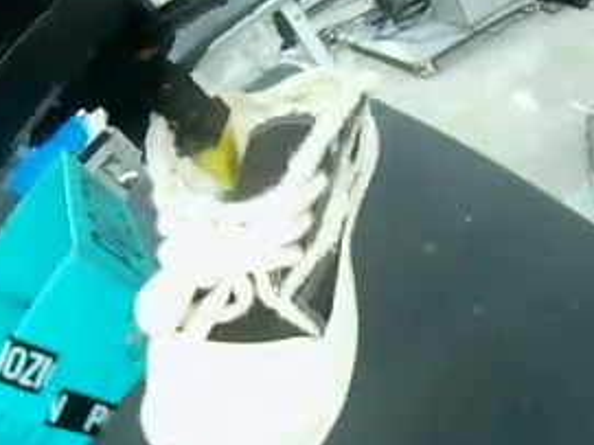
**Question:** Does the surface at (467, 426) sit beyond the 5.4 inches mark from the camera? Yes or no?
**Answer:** yes

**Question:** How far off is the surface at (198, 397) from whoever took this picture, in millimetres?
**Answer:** 172 millimetres

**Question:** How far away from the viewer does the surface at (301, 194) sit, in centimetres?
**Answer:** 18.4 centimetres

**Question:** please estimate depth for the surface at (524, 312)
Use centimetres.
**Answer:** 29.9 centimetres

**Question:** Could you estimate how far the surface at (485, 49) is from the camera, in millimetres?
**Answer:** 1791 millimetres

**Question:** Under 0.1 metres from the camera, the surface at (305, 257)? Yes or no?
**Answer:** no

